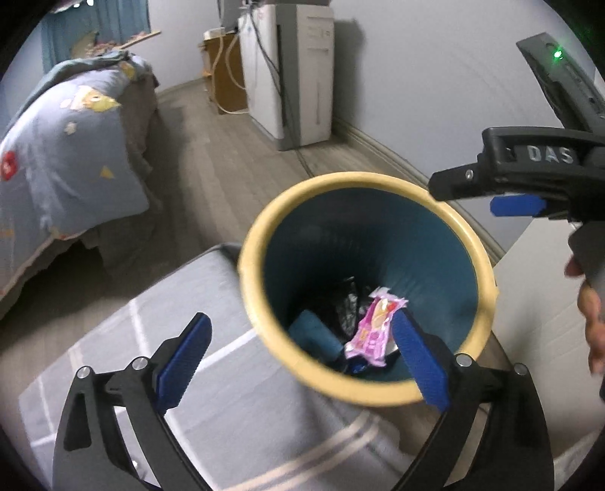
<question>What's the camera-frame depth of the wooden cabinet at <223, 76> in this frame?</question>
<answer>approximately 96.8 cm</answer>
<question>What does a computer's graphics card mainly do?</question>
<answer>Renders images for display</answer>
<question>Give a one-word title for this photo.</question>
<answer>Bedroom</answer>
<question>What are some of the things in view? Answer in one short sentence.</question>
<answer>There is a bin with a wrapper inside, a bed with a quilt, a white appliance, and parts of a gripper.</answer>
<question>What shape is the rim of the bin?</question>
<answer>Round, like a ring</answer>
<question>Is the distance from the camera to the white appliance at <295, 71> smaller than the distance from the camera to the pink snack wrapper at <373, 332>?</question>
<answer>no</answer>
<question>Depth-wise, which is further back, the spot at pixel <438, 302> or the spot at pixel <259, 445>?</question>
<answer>the spot at pixel <438, 302></answer>
